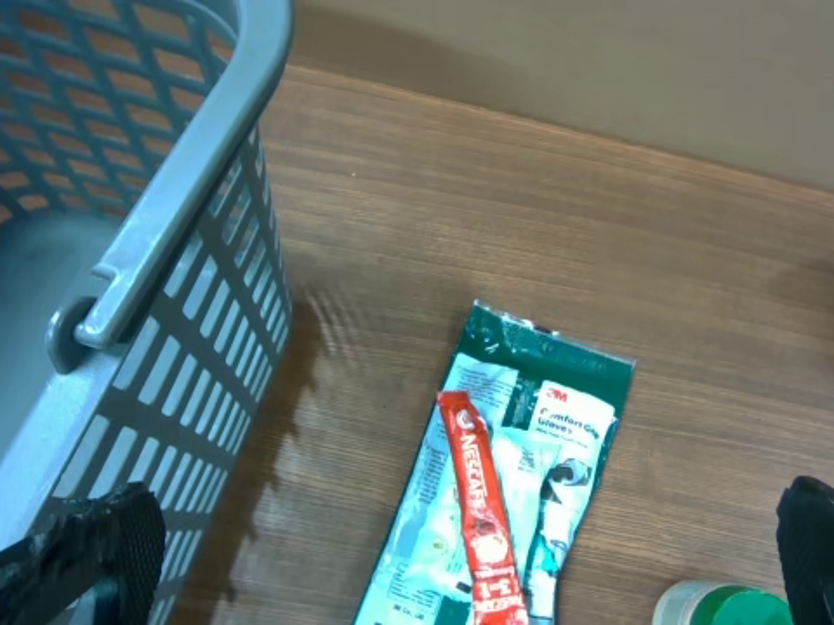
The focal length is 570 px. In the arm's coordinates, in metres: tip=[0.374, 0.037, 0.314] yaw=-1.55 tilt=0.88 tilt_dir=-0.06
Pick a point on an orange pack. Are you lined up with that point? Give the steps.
Orange pack: at (496, 587)
Where the gripper would land if it went straight down: (436, 549)
Gap right in the picture ≈ 0.037 m
Gap up in the picture ≈ -0.021 m
Picture right, in the arm's axes = (cos(yaw), sin(yaw)) = (cos(-1.55), sin(-1.55)) = (0.021, -1.000)
Picture up, in the arm's axes = (-sin(yaw), cos(yaw)) = (1.000, 0.021)
Move = gap right × picture right + gap up × picture up = 0.037 × (0.021, -1.000) + (-0.021) × (1.000, 0.021) = (-0.020, -0.037) m
New position = tip + move = (0.374, 0.037) + (-0.020, -0.037) = (0.354, 0.000) m
Distance to move = √((-0.020)² + (-0.037)²) = 0.042 m
Lined up (within 0.02 m)? 0.042 ≥ 0.02, so no
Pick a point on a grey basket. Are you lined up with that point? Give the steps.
Grey basket: at (110, 294)
Where the gripper would land if it went straight down: (436, 549)
Gap right in the picture ≈ -0.100 m
Gap up in the picture ≈ 0.061 m
Picture right, in the arm's axes = (cos(yaw), sin(yaw)) = (cos(-1.55), sin(-1.55)) = (0.021, -1.000)
Picture up, in the arm's axes = (-sin(yaw), cos(yaw)) = (1.000, 0.021)
Move = gap right × picture right + gap up × picture up = -0.100 × (0.021, -1.000) + 0.061 × (1.000, 0.021) = (0.059, 0.101) m
New position = tip + move = (0.374, 0.037) + (0.059, 0.101) = (0.433, 0.138) m
Distance to move = √(0.059² + 0.101²) = 0.117 m
Lined up (within 0.02 m)? 0.117 ≥ 0.02, so no
